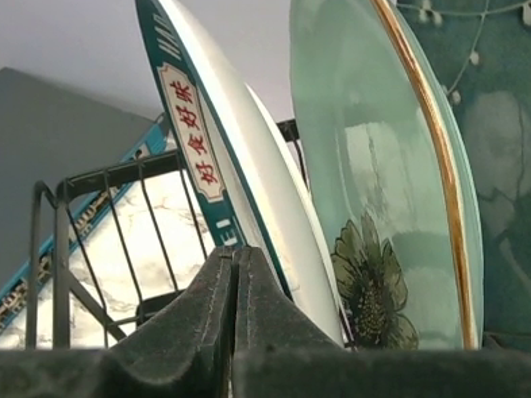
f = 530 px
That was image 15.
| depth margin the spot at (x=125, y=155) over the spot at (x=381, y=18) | 46.9 centimetres |
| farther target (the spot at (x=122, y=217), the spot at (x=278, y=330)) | The spot at (x=122, y=217) |
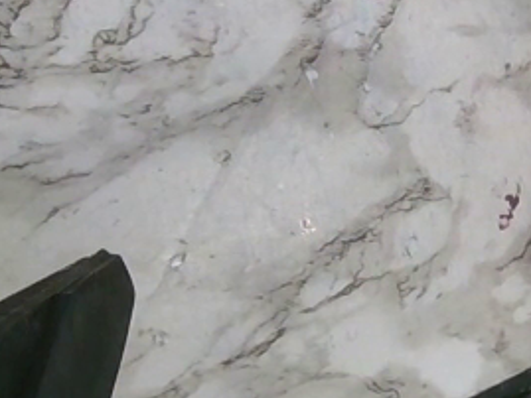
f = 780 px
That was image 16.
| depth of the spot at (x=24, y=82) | 28.1 centimetres |
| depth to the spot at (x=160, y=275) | 31.0 centimetres |
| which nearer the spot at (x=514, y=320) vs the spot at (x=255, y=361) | The spot at (x=255, y=361) |
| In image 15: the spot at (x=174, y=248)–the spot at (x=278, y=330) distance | 50.5 centimetres |
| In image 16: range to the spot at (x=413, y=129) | 35.4 centimetres |
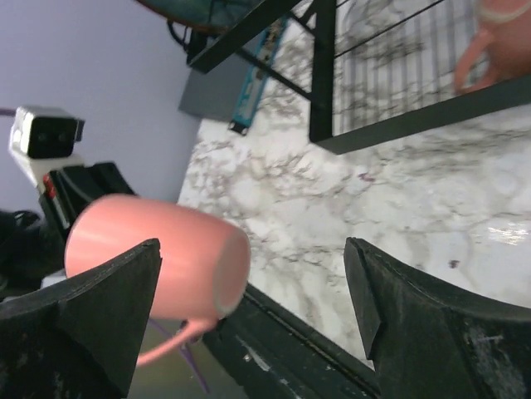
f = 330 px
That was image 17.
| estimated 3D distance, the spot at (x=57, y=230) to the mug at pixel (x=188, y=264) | 15.1 centimetres |
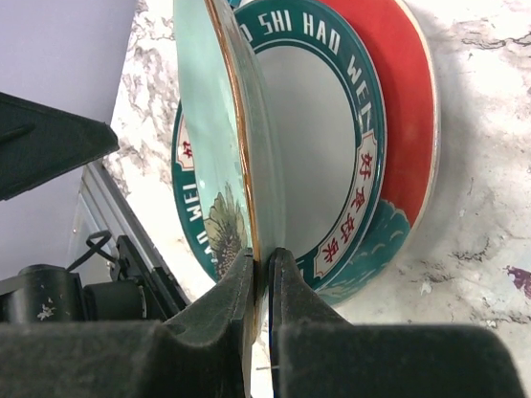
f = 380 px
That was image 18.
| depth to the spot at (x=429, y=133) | 16.9 centimetres |
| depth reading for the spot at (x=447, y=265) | 18.9 centimetres |
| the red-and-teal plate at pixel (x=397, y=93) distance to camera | 18.3 centimetres |
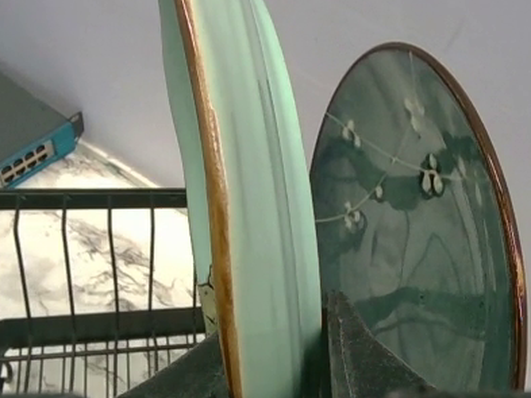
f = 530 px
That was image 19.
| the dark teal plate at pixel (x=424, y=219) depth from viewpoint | 21.9 centimetres |
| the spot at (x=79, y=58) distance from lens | 57.3 centimetres |
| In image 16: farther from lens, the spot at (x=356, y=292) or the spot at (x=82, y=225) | The spot at (x=356, y=292) |
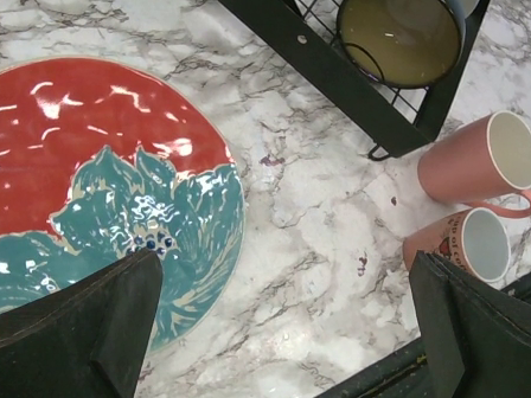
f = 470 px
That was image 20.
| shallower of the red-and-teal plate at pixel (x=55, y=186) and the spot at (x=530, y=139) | The red-and-teal plate at pixel (x=55, y=186) |
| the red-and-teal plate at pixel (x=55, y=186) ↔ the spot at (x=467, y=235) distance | 35.2 centimetres |
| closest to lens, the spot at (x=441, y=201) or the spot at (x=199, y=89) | The spot at (x=199, y=89) |
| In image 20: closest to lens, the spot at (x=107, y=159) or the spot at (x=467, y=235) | The spot at (x=107, y=159) |
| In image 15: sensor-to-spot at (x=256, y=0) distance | 46.3 centimetres |
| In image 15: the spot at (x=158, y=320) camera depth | 9.3 centimetres |
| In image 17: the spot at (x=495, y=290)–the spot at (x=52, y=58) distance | 84.0 centimetres |
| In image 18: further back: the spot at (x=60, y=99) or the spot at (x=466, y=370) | The spot at (x=60, y=99) |
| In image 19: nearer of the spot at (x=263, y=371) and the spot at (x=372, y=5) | The spot at (x=263, y=371) |
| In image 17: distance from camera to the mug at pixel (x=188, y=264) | 19.4 centimetres |
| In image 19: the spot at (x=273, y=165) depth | 8.9 centimetres |
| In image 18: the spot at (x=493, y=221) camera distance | 17.2 centimetres |
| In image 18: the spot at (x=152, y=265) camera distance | 44.6 centimetres |
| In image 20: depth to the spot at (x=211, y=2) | 43.7 centimetres |
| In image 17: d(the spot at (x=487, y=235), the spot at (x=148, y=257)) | 30.7 centimetres |
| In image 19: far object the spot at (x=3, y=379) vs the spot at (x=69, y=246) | The spot at (x=69, y=246) |
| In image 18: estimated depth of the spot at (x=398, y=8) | 18.2 centimetres |
